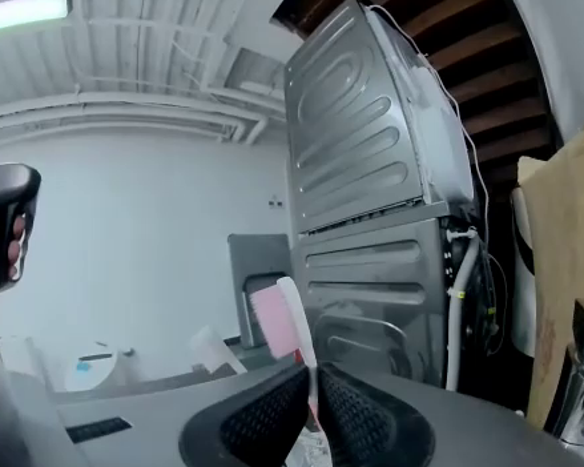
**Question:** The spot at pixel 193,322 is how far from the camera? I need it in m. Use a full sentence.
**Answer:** Along the camera's viewing axis, the spot at pixel 193,322 is 1.640 m out.

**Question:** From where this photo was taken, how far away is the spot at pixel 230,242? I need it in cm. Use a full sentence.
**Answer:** Seen from the camera, the spot at pixel 230,242 lies at a depth of 189.3 cm.

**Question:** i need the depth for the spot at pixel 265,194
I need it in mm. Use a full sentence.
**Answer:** Along the camera's viewing axis, the spot at pixel 265,194 is 2348 mm out.

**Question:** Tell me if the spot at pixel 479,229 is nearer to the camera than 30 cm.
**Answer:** no

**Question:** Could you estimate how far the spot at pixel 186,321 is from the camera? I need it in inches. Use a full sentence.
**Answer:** Along the camera's viewing axis, the spot at pixel 186,321 is 63.7 in out.

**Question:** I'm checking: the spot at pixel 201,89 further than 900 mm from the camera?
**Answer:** yes

